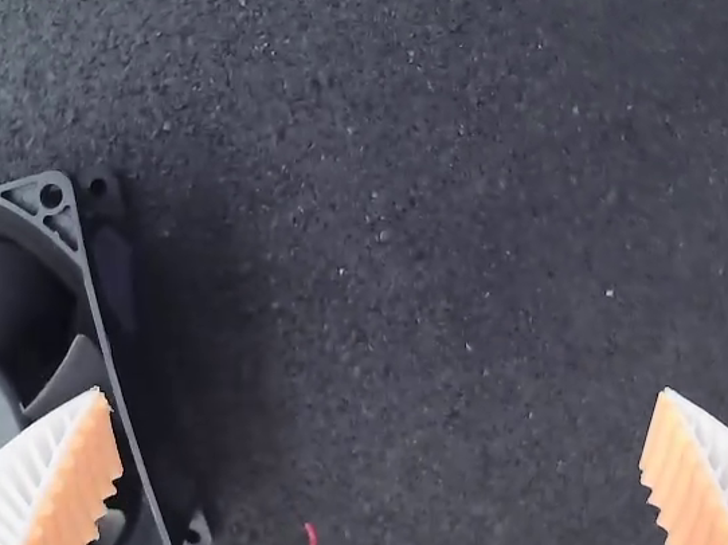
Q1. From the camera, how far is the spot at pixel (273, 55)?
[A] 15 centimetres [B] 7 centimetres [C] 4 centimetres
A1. A

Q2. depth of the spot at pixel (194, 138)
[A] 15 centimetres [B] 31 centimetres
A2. A

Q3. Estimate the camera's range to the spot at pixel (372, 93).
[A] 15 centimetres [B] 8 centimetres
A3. A

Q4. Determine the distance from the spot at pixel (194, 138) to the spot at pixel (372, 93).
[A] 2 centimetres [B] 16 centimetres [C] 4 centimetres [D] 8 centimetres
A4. C

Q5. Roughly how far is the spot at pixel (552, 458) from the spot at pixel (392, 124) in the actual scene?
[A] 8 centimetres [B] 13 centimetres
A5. A

